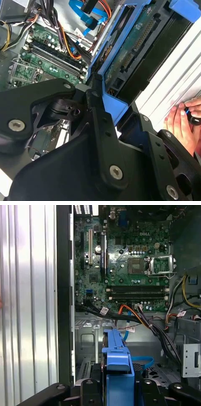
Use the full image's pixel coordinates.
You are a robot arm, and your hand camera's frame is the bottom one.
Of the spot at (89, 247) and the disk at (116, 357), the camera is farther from the spot at (89, 247).
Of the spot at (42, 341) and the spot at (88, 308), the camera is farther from the spot at (42, 341).
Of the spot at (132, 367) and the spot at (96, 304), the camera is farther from the spot at (96, 304).
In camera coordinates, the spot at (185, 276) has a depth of 0.42 m.
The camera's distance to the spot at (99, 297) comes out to 0.43 m.
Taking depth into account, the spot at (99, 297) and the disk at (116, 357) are 0.30 m apart.
